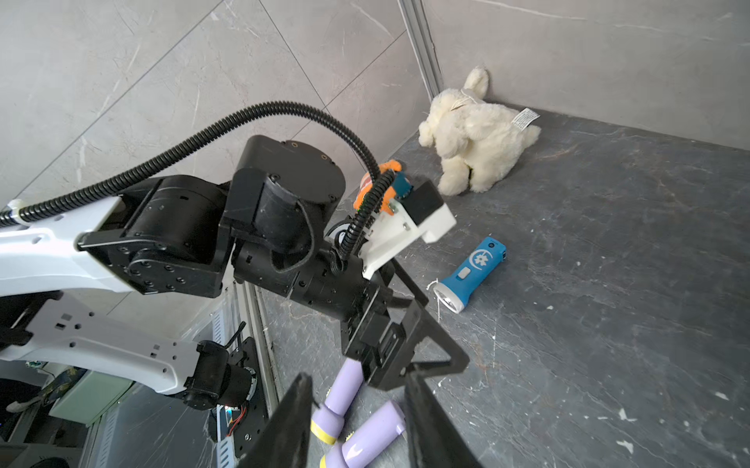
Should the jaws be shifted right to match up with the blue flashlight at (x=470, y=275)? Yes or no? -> yes
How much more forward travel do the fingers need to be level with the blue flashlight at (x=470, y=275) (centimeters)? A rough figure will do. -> Roughly 25 cm.
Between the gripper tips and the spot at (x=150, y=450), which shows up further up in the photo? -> The gripper tips.
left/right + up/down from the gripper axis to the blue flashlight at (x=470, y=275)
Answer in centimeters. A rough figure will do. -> 15 cm right / 13 cm down.
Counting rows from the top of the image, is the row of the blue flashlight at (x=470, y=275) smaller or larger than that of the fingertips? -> Smaller.
